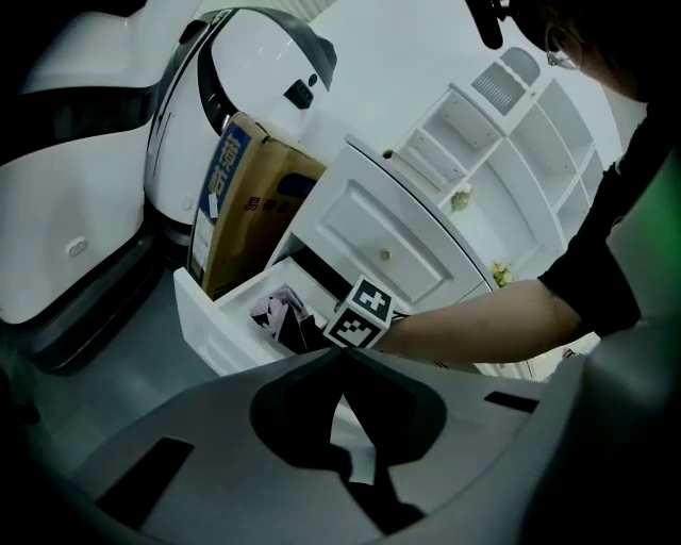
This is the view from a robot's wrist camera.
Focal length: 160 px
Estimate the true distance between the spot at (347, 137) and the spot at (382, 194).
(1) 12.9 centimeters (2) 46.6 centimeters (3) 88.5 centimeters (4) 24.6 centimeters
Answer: 1
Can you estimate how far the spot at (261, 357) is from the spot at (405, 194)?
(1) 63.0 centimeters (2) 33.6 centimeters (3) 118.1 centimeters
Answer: 2
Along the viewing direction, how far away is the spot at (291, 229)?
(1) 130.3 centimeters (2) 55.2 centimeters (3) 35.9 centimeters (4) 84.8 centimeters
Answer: 3
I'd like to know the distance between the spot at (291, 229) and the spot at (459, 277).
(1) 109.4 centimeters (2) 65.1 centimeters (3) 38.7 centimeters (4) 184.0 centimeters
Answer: 3
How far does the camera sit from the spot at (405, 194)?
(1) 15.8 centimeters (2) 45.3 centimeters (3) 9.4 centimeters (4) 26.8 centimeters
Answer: 4
